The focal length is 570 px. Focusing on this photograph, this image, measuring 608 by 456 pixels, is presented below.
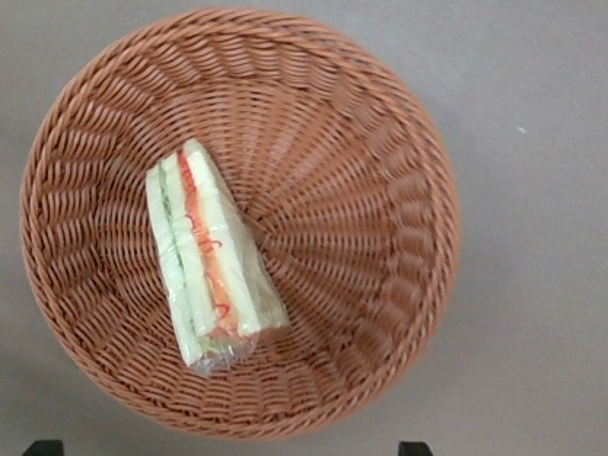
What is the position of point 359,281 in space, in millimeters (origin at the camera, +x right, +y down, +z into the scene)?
(41, 41, 423)

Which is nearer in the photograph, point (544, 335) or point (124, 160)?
point (124, 160)

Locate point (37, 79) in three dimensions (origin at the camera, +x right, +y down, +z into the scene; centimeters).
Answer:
(-19.3, -10.7, 40.6)

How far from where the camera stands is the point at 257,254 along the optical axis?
38.8 cm

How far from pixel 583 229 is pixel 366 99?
7.62 inches

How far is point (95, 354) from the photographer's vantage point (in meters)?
0.399

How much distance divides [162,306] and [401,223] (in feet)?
0.624

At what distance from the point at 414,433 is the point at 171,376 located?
0.206 meters

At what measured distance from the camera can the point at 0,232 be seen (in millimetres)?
431

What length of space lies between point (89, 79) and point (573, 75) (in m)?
0.322

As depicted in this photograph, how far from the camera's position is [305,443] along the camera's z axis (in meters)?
0.466

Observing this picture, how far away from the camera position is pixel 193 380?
0.426m

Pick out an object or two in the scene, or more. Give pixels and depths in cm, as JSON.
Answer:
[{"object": "basket", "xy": [391, 188], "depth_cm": 40.9}]

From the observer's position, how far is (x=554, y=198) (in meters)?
0.420

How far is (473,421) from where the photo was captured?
46.0 cm

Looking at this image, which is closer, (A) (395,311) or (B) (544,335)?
(A) (395,311)

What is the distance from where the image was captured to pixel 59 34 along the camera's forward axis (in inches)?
15.72

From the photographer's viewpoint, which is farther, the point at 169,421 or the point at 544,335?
the point at 544,335
